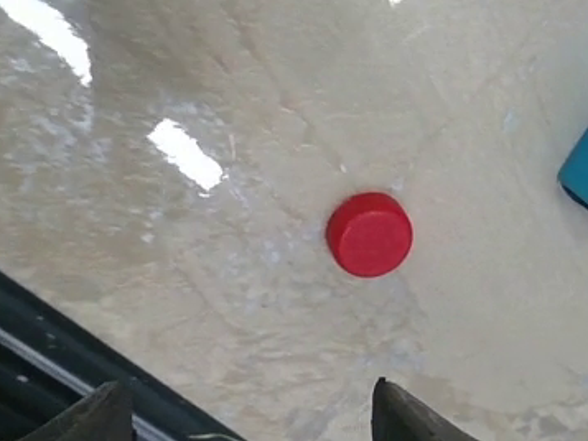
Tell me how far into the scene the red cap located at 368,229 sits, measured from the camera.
24.1 cm.
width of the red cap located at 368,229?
3.1 cm.
